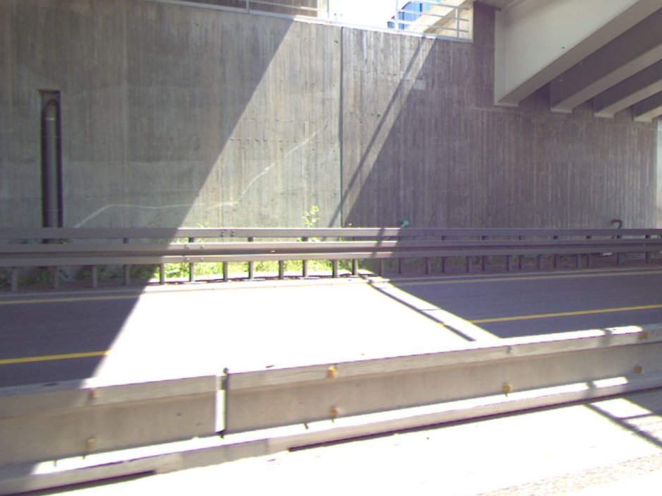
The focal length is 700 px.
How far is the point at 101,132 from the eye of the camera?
16.2m

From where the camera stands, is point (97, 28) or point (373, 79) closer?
point (97, 28)

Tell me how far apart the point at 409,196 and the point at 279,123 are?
13.7ft

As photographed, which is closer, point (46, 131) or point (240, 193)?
point (46, 131)

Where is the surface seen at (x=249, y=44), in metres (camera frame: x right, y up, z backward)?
(-1.96, 4.79, -17.30)

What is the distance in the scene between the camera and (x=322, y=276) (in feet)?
39.6

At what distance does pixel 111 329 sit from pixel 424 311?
3.64 m

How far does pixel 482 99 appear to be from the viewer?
20.2m

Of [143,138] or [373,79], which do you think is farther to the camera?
[373,79]

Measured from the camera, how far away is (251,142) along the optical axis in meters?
17.5

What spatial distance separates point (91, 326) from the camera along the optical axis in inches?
320

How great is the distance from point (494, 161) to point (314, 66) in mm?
6262

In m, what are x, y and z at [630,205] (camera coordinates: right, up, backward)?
(10.45, 1.39, -23.08)

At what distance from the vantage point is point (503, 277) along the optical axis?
12.6 m

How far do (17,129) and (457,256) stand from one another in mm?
9779

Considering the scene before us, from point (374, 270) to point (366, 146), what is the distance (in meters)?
6.32

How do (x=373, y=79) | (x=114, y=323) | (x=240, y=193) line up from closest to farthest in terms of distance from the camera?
(x=114, y=323) < (x=240, y=193) < (x=373, y=79)

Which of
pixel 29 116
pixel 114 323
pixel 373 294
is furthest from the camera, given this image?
pixel 29 116

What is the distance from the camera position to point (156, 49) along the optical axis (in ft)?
53.8

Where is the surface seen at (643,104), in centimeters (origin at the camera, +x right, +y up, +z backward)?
(1045, 459, -2194)

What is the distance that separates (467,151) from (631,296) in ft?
34.5

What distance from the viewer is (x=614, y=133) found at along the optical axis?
22.4m

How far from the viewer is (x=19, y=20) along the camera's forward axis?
15370 millimetres
